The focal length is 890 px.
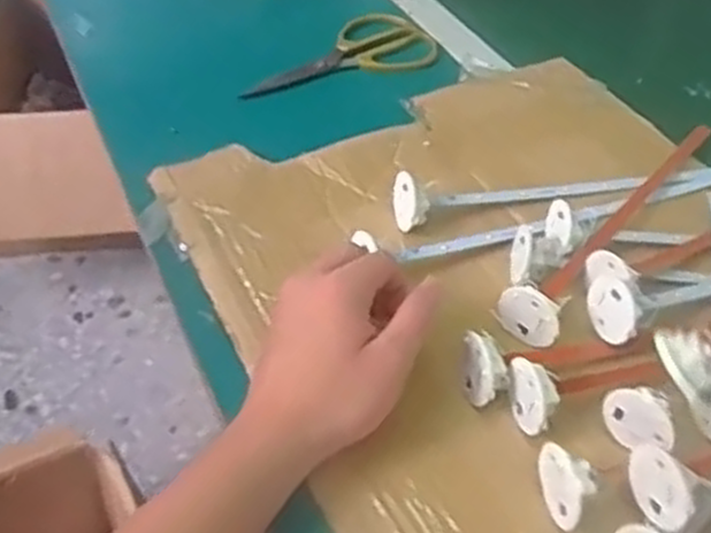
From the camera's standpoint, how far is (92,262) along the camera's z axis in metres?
1.800

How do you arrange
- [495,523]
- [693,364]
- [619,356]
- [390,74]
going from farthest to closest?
[390,74] → [619,356] → [495,523] → [693,364]

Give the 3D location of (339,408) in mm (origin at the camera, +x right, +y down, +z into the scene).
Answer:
(-6, 67, 454)

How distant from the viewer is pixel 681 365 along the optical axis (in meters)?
0.370

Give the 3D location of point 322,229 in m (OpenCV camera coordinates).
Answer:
(-0.021, -0.028, 0.610)

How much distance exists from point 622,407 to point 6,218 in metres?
1.372

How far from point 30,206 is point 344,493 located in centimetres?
129.0

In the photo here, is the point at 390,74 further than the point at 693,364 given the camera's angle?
Yes

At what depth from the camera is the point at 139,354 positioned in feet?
5.333

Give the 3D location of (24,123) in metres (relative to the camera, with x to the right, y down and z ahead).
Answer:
(-0.569, -0.256, 1.585)

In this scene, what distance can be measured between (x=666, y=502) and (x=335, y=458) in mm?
163

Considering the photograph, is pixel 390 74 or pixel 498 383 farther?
pixel 390 74

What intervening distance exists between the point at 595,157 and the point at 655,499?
324mm

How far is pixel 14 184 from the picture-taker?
62.89 inches

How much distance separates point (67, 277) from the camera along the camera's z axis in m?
1.762

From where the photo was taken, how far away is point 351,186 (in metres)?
0.637

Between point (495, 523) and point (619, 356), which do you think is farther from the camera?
point (619, 356)

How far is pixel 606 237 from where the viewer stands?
576 mm

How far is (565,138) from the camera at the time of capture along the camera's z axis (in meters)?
0.692

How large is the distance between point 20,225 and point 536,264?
1.270 metres

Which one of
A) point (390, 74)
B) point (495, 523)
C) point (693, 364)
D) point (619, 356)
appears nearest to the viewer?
point (693, 364)

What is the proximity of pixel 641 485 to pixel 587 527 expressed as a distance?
0.035 metres

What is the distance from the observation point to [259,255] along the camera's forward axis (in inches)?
23.22
